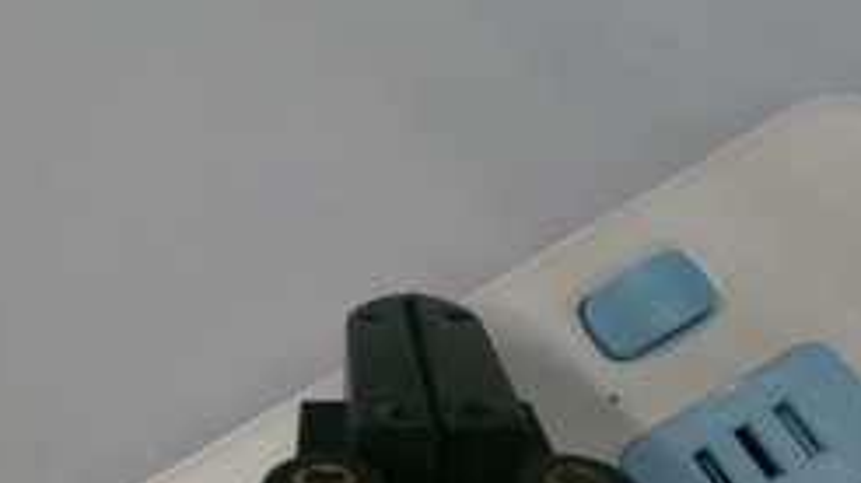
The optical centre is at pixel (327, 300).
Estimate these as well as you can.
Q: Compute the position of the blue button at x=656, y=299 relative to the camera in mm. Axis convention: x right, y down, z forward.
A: (48, 0, 111)
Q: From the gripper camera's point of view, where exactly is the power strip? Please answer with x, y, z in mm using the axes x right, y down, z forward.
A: (64, 6, 106)
